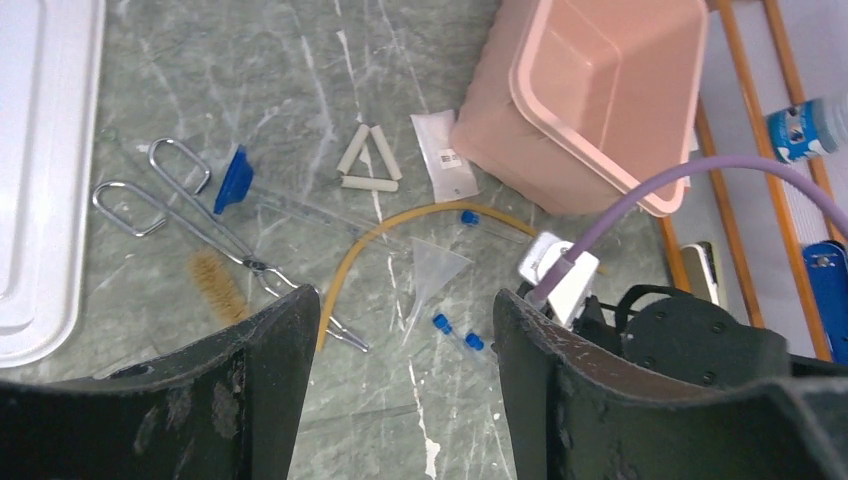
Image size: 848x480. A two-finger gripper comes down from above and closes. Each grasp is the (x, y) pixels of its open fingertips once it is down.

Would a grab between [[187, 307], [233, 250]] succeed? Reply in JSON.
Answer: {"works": true}

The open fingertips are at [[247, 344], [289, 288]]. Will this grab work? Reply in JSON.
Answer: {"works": false, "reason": "misses"}

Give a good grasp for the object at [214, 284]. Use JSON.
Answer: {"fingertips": [[187, 299], [241, 270]]}

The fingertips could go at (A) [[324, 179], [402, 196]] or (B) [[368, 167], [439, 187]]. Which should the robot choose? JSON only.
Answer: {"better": "A", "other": "slips"}

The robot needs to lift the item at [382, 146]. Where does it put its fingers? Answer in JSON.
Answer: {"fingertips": [[326, 181], [404, 191]]}

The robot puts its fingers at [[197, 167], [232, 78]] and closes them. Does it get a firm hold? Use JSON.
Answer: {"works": false, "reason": "misses"}

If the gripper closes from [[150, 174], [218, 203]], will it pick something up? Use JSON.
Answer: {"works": false, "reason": "finger_hits_object"}

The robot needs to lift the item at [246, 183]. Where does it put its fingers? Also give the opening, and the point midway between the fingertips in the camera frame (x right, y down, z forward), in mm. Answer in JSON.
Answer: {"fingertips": [[209, 181], [258, 201]], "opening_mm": 38, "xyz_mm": [-146, -40, 335]}

